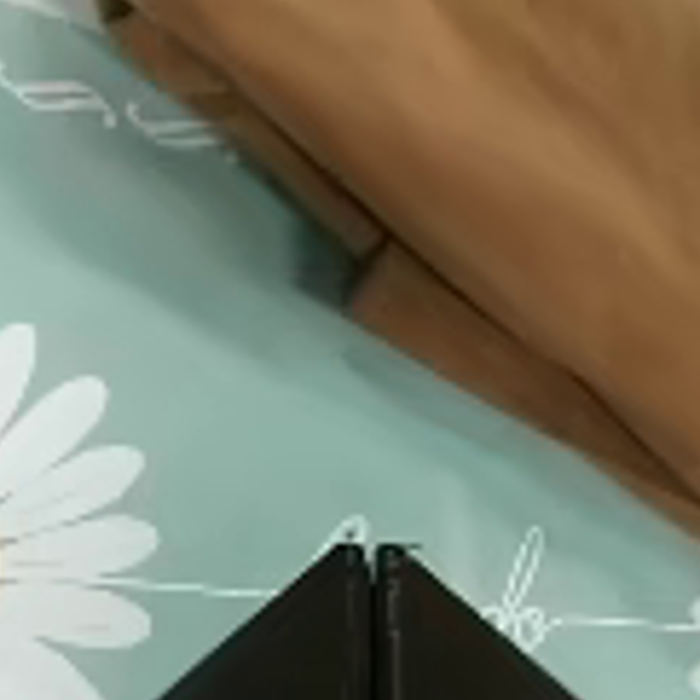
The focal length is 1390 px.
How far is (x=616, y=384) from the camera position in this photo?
0.386 metres

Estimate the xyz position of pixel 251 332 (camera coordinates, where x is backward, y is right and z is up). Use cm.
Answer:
(-36.5, -2.6, 0.5)

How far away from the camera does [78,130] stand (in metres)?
0.344

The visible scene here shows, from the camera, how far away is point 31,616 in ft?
1.059

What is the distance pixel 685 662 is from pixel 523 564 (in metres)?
0.077

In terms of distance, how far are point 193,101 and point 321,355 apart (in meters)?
0.075

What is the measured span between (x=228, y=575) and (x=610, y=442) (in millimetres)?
126

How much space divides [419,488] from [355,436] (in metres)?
0.026

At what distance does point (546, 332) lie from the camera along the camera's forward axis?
14.80 inches

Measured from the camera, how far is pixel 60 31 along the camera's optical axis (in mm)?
344

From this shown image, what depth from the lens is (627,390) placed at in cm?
38.6

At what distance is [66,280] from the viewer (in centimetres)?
33.7

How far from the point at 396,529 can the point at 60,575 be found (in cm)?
9.9

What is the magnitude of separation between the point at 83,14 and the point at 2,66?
27 millimetres

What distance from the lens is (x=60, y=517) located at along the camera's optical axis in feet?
1.082

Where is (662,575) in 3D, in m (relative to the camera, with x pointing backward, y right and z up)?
(-0.442, 0.100, -0.073)

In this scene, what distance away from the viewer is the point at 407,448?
0.390 m

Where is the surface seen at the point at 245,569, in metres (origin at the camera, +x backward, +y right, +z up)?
(-0.356, -0.027, -0.056)
